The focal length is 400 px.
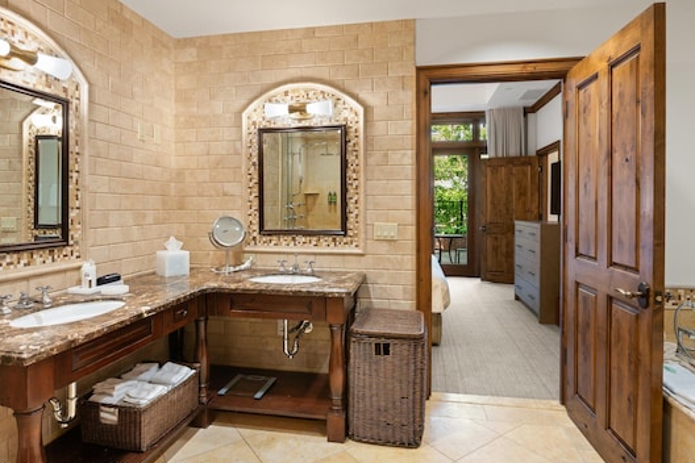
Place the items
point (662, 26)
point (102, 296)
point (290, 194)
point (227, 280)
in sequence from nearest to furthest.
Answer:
1. point (662, 26)
2. point (102, 296)
3. point (227, 280)
4. point (290, 194)

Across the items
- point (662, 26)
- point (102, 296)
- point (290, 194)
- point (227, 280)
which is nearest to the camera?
point (662, 26)

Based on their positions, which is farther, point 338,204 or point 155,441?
point 338,204

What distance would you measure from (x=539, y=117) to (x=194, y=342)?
581cm

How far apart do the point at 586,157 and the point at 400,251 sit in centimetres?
127

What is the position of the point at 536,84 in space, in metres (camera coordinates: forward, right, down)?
(5.23, 2.52, -1.97)

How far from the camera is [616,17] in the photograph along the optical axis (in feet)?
8.22

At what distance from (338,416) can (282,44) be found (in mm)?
2537

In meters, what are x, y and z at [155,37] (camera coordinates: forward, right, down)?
(2.84, -1.40, -1.42)

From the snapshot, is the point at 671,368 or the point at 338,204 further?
the point at 338,204

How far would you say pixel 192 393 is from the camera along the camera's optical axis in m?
2.37

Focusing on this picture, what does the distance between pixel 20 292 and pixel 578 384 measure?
10.2ft

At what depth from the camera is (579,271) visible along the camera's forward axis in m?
2.40

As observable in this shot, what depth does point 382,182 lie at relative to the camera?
2.81 meters

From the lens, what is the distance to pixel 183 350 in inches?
119

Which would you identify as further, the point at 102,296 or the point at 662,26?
the point at 102,296

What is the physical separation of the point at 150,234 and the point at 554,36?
122 inches

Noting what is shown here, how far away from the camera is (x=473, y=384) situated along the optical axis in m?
3.05

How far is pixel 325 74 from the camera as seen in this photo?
2832 mm

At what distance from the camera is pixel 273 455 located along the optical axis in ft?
7.25

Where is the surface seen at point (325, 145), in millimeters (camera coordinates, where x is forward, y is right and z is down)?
(2860, -159, -629)

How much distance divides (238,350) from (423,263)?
1.55 meters

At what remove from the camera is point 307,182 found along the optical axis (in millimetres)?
2908
